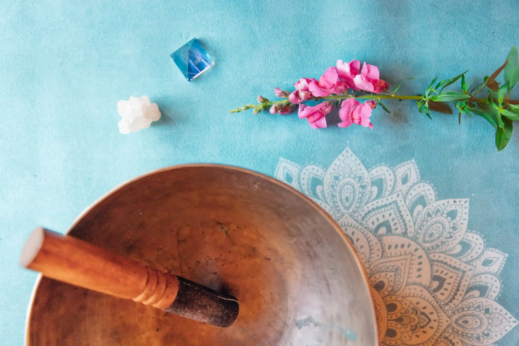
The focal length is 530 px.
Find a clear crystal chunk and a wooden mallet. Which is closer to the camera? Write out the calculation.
Clear crystal chunk: pixel (192, 59), depth: about 50.4 cm
Wooden mallet: pixel (124, 277), depth: about 36.2 cm
Compare the depths: 36.2 < 50.4
Closer: wooden mallet
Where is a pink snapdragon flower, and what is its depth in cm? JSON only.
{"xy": [356, 112], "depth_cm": 48.2}
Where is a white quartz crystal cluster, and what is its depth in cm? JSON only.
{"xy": [136, 114], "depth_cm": 49.2}
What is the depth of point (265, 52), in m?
0.508
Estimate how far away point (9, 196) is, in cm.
51.6
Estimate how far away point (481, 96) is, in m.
0.502
